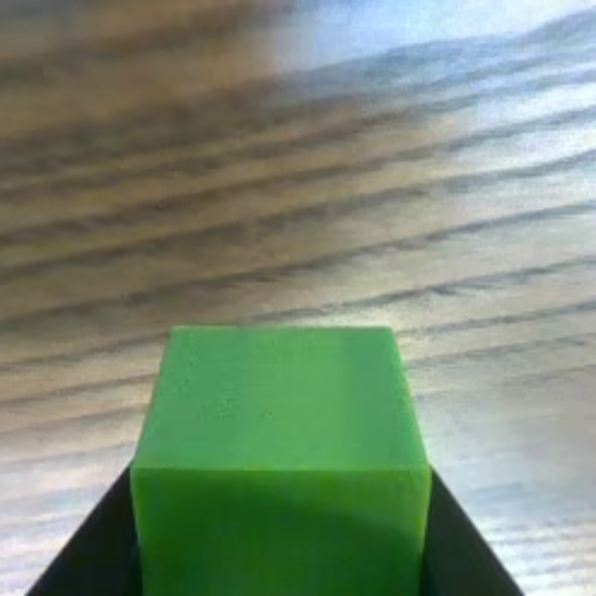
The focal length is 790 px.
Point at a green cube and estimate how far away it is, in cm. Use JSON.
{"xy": [278, 471], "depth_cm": 6.9}
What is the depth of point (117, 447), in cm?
15.0
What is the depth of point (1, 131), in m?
0.13
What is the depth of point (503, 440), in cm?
15.7
